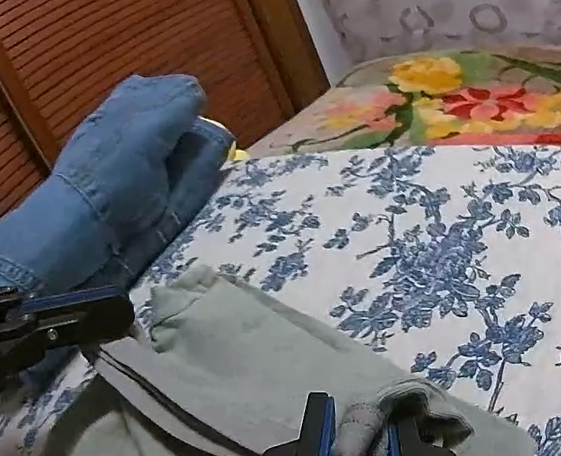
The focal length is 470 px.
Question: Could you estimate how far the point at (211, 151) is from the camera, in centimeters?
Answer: 41.7 cm.

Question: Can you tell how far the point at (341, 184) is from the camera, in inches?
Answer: 13.8 in.

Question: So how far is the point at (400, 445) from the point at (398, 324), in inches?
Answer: 5.5 in.

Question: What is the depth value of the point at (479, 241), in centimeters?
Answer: 26.1 cm.

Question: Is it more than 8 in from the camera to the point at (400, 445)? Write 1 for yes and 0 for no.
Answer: 0

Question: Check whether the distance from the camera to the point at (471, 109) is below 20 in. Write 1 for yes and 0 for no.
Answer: 0

